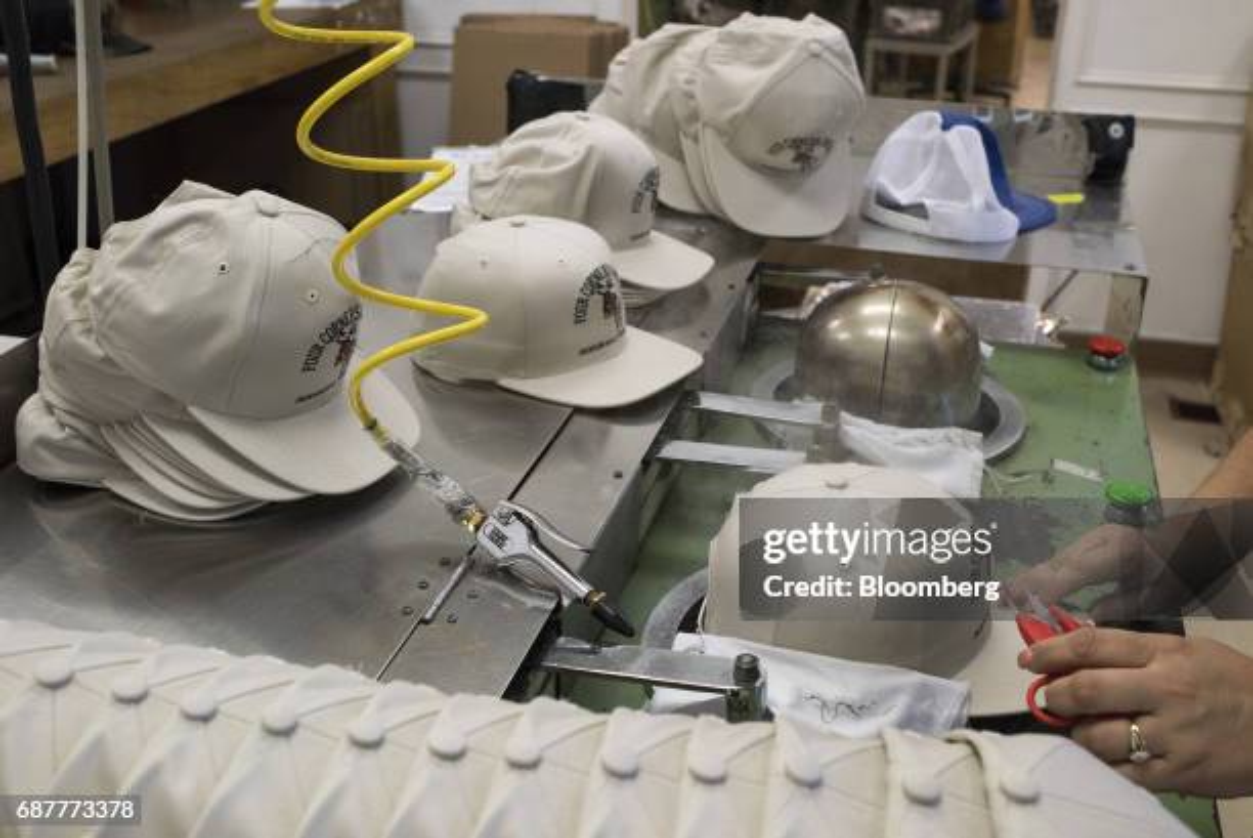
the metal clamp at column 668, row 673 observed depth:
4 ft
